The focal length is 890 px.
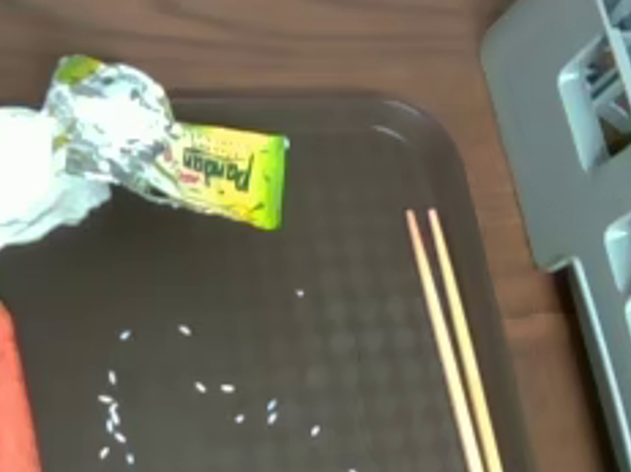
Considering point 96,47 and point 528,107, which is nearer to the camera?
point 96,47

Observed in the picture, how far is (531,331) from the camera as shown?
1.722 ft

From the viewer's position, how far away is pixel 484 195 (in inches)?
21.82

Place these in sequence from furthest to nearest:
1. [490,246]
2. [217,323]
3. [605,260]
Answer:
1. [490,246]
2. [605,260]
3. [217,323]

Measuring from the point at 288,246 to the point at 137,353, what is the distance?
10.5 centimetres

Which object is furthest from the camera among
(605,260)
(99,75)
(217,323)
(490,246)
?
(490,246)

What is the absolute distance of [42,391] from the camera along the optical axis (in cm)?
41.7

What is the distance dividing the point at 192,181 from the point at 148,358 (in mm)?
101

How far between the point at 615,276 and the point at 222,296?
205 millimetres

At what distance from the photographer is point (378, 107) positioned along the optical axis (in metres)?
0.55

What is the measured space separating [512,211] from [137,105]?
239 millimetres

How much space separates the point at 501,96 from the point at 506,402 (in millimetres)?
193

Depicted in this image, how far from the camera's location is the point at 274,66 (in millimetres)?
543

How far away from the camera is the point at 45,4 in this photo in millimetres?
510

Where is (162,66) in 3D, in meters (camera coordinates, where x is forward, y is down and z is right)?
(0.519, -0.097, -0.090)

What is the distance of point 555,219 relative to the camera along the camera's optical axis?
53.2cm

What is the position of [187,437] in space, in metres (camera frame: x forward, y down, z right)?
(0.432, 0.101, -0.064)

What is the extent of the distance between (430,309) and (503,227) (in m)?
0.08

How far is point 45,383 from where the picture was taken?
0.42m

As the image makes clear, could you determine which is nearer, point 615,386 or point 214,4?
point 615,386

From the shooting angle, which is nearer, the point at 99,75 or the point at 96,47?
the point at 99,75

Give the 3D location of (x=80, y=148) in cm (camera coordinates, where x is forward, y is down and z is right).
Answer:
(45.1, -4.5, -12.1)

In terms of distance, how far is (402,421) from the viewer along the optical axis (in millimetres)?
474
